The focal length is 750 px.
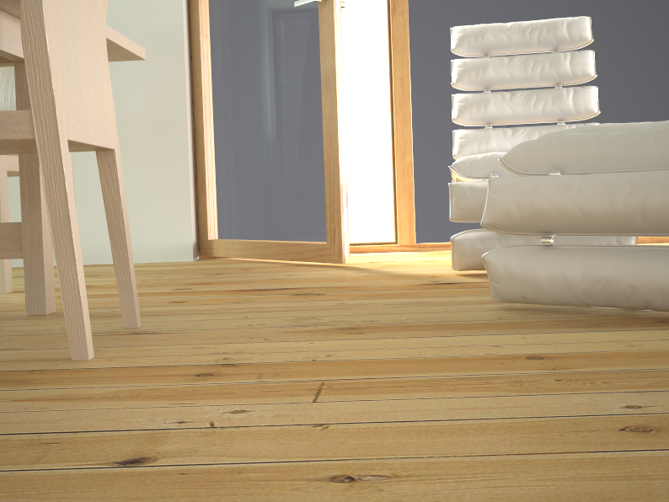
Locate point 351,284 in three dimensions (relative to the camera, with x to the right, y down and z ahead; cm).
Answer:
(5, 10, 228)

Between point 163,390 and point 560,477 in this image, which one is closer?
point 560,477

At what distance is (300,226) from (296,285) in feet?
2.28

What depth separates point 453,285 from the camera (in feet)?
7.14

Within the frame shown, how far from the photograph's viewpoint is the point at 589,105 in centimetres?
288

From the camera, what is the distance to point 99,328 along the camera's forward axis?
5.39 feet

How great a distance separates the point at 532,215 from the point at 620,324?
292mm

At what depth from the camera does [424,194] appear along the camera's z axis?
3471mm

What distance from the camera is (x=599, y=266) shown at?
1.54 m

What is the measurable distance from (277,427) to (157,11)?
2796 millimetres

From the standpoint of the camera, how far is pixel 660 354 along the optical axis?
1204mm

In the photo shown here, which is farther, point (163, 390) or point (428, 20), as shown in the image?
point (428, 20)

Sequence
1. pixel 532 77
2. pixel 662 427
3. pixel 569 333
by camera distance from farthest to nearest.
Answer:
pixel 532 77, pixel 569 333, pixel 662 427

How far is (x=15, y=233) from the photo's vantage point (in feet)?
6.12

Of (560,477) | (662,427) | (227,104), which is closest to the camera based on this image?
(560,477)

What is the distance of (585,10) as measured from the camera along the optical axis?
3.40 m

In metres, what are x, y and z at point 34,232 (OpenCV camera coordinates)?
(-0.74, -0.05, 1.85)

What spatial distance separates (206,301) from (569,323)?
0.96 m

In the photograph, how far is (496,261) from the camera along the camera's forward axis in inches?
65.8

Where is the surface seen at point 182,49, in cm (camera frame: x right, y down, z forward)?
(-68, -90, 329)

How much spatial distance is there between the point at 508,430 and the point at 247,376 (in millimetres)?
447

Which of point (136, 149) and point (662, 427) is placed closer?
point (662, 427)

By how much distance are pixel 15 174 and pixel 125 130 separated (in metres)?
0.73
